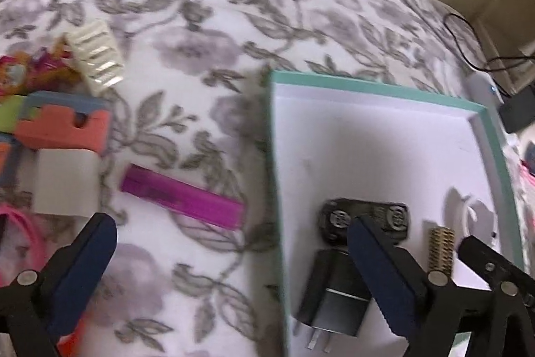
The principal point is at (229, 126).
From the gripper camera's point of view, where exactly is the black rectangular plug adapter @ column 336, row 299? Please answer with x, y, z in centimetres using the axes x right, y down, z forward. 6.3, 9.7, 14.6
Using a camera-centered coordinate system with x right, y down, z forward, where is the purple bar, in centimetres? -3.0, 4.0, 18.2
